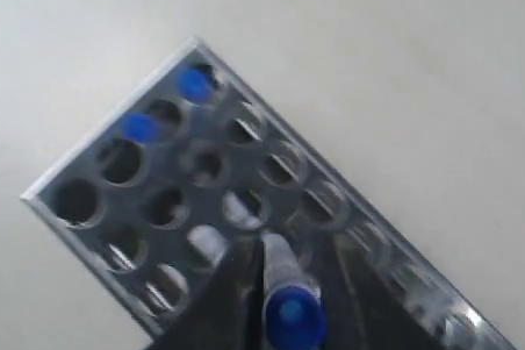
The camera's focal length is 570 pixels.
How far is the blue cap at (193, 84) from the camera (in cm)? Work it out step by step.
Physical span ≈ 1.8 cm
Edges: (178, 76), (212, 94)
Apparent span = sqrt((212 - 178)^2 + (94 - 76)^2) = 38 px
Depth = focal length * physical span / apparent span = 570 * 1.8 / 38 = 27.0 cm
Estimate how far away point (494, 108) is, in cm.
36.3
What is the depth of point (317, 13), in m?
0.365
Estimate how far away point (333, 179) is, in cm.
26.6
